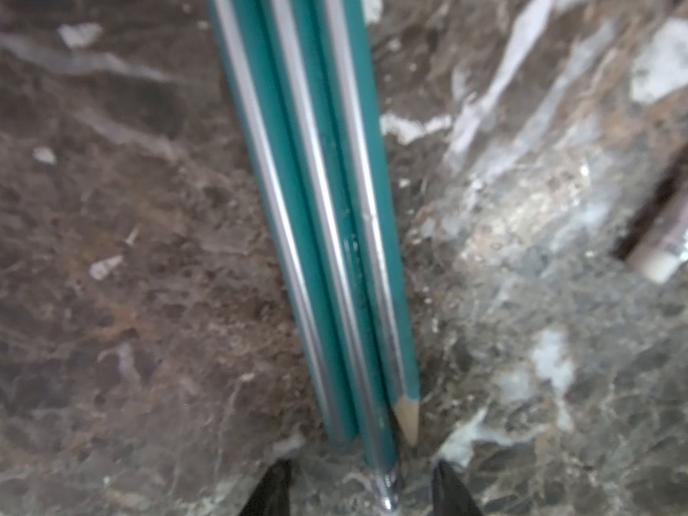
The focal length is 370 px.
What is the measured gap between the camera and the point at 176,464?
9.5cm

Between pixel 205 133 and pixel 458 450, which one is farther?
pixel 458 450

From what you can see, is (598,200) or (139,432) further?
(139,432)

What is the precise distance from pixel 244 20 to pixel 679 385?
0.111 meters

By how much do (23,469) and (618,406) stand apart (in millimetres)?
149

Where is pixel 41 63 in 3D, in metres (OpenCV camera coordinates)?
(-0.049, -0.029, 0.063)

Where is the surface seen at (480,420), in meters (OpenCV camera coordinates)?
(0.032, 0.036, 0.086)

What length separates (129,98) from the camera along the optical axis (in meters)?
0.065

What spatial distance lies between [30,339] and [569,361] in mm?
118

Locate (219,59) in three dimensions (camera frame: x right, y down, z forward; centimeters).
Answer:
(-2.0, -3.0, 6.2)

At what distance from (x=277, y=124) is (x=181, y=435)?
0.242 ft

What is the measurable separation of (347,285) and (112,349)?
0.180 ft

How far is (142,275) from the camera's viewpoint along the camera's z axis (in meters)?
0.076

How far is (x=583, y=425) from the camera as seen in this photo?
0.281 feet

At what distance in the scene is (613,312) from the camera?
0.245 feet

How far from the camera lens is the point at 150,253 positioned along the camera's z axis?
7.5 centimetres

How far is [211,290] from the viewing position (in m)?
0.077

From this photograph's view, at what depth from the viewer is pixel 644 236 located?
0.067 meters

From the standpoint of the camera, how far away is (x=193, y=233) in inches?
2.86
